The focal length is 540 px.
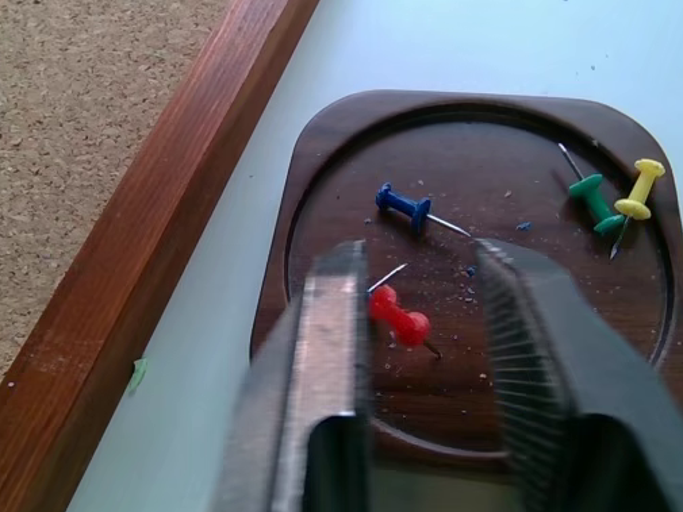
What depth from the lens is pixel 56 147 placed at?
5.58 inches

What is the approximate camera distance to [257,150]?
14.0 centimetres

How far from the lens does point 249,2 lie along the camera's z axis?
156mm

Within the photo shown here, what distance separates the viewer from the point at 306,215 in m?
0.126

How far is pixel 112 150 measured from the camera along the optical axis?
5.54 inches

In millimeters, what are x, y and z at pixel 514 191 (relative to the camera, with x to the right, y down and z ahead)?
(42, -16, 128)

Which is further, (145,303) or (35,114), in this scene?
(35,114)

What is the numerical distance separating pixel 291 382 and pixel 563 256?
8.1cm

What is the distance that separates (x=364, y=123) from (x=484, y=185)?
0.034 metres

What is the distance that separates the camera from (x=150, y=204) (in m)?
0.126

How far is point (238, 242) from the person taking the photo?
130mm

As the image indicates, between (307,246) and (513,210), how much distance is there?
0.049m

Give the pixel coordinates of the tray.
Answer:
[326, 150]

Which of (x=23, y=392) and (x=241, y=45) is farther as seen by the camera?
(x=241, y=45)

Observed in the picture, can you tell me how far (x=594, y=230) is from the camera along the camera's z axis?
122 millimetres

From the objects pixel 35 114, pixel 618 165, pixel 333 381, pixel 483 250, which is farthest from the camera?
pixel 35 114

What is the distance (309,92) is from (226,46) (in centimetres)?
2.8

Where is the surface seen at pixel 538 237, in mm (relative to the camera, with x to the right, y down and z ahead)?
(46, -4, 122)
